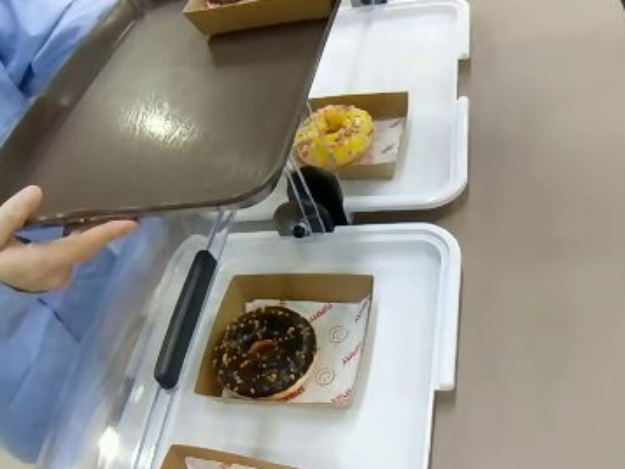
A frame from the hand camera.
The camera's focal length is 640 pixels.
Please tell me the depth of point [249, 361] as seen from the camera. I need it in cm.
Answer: ~54.1 centimetres
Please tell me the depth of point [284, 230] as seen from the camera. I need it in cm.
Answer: ~62.6 centimetres
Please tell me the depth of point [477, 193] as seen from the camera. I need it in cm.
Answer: ~65.4 centimetres
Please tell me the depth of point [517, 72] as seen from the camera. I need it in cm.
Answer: ~78.6 centimetres
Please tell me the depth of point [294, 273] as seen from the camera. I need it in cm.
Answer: ~59.8 centimetres
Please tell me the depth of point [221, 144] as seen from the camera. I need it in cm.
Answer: ~46.4 centimetres
